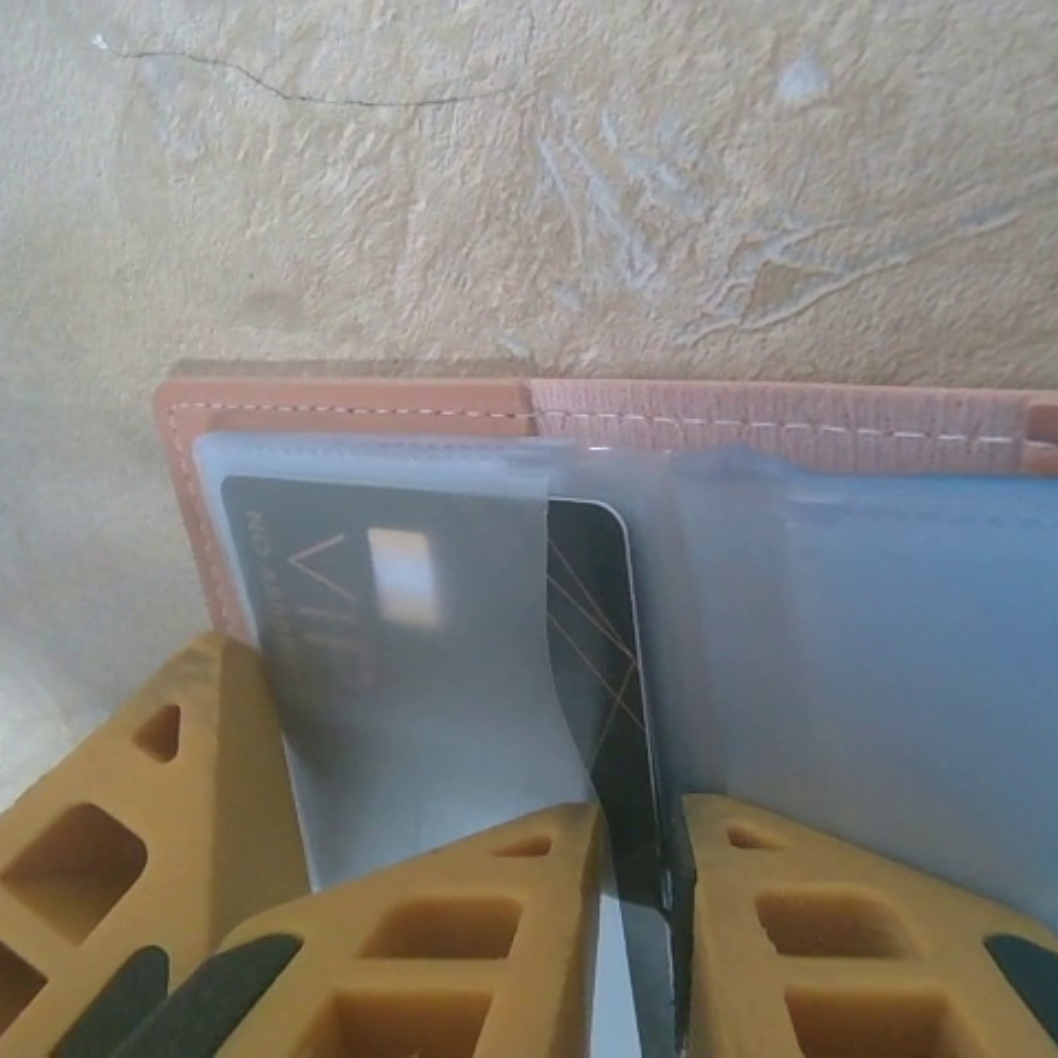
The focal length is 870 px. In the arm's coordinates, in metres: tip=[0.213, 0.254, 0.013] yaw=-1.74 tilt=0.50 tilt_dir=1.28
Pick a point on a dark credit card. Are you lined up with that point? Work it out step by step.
Dark credit card: pixel (600, 640)
Spot straight below the gripper: (644, 836)
Gap right in the picture ~ -0.005 m
Gap up in the picture ~ 0.023 m
Picture right, in the arm's axes = (cos(yaw), sin(yaw)) = (cos(-1.74), sin(-1.74)) = (-0.168, -0.986)
Picture up, in the arm's axes = (-sin(yaw), cos(yaw)) = (0.986, -0.168)
Move = gap right * picture right + gap up * picture up = -0.005 * (-0.168, -0.986) + 0.023 * (0.986, -0.168) = (0.024, 0.001) m
Goal = tip + move = (0.213, 0.254) + (0.024, 0.001) = (0.237, 0.255) m
Length of the move = sqrt(0.024**2 + 0.001**2) = 0.024 m
Lined up (within 0.02 m)? 0.024 >= 0.02, so no
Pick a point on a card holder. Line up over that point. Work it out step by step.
Card holder: pixel (776, 415)
Spot straight below the gripper: (644, 836)
Gap right in the picture ~ 0.011 m
Gap up in the picture ~ 0.048 m
Picture right, in the arm's axes = (cos(yaw), sin(yaw)) = (cos(-1.74), sin(-1.74)) = (-0.168, -0.986)
Picture up, in the arm's axes = (-sin(yaw), cos(yaw)) = (0.986, -0.168)
Move = gap right * picture right + gap up * picture up = 0.011 * (-0.168, -0.986) + 0.048 * (0.986, -0.168) = (0.045, -0.019) m
Goal = tip + move = (0.213, 0.254) + (0.045, -0.019) = (0.258, 0.235) m
Length of the move = sqrt(0.045**2 + (-0.019)**2) = 0.049 m
Lined up already (within 0.02 m)? 0.049 >= 0.02, so no
